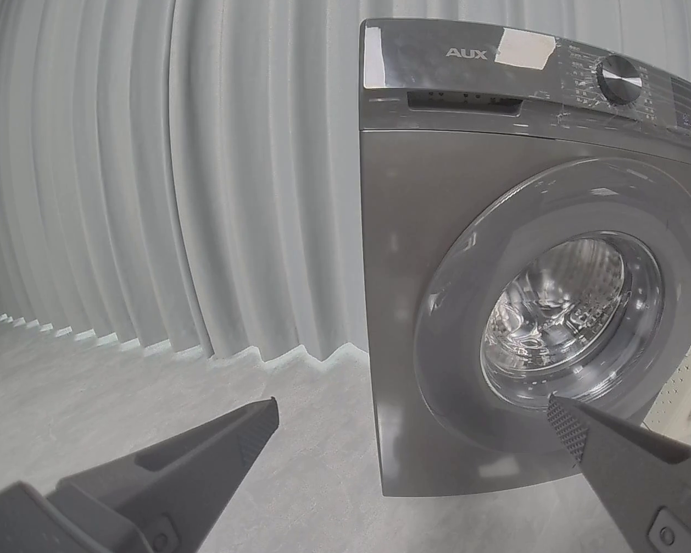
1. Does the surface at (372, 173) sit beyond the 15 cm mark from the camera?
yes
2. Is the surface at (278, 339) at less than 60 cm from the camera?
no
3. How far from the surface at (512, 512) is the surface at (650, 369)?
43 cm
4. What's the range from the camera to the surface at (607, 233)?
25 cm
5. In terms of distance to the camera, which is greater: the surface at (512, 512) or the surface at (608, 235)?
the surface at (512, 512)
